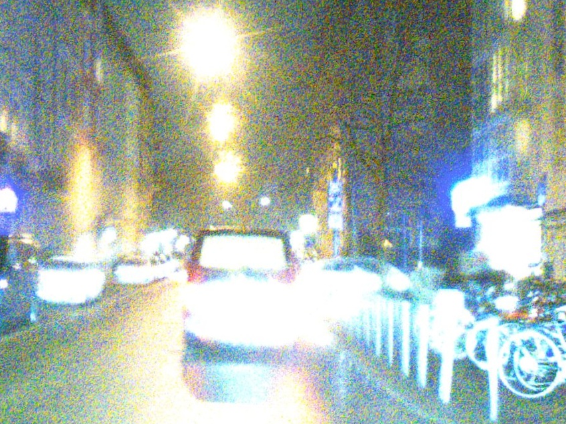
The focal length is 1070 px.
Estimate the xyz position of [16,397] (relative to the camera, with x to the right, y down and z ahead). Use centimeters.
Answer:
(-287, 191, 1145)

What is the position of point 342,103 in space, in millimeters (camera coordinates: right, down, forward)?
(1777, -3082, 32085)

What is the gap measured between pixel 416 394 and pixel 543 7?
84.3 ft

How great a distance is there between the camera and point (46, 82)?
50698 mm

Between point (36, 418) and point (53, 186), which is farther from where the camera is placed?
point (53, 186)

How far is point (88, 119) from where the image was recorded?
216 ft

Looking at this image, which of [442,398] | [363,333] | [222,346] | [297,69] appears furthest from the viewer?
[297,69]

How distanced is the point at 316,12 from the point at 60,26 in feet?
88.5

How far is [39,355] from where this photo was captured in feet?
53.2

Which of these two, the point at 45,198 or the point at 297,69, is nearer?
the point at 297,69

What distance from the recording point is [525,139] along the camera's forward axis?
1569 inches

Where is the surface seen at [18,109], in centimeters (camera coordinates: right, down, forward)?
(-1109, -409, 4487)

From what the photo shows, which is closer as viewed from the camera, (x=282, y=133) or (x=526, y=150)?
(x=282, y=133)

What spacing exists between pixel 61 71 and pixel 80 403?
148 ft

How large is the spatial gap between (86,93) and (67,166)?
8.52 metres

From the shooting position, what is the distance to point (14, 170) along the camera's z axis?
142 ft

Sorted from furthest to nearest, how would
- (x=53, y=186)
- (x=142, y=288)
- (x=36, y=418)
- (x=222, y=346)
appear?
(x=142, y=288), (x=53, y=186), (x=222, y=346), (x=36, y=418)

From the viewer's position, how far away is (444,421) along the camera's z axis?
10315mm

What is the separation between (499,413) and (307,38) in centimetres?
2312

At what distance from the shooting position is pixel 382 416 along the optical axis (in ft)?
34.9

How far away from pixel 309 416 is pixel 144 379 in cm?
357

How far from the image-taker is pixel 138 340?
19023mm

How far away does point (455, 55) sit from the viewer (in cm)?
5755
